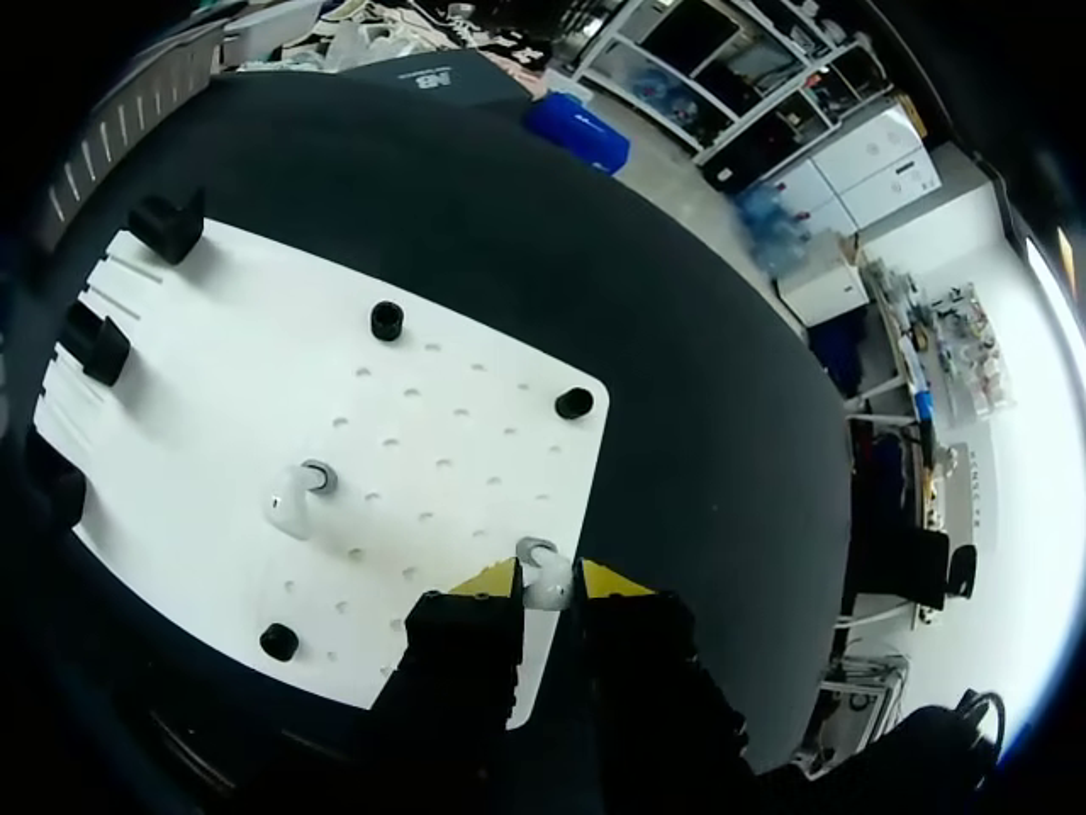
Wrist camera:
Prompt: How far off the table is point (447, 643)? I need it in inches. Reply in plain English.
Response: It's 1.6 in up.

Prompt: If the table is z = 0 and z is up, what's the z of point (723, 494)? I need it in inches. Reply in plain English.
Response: It's 0.0 in up.

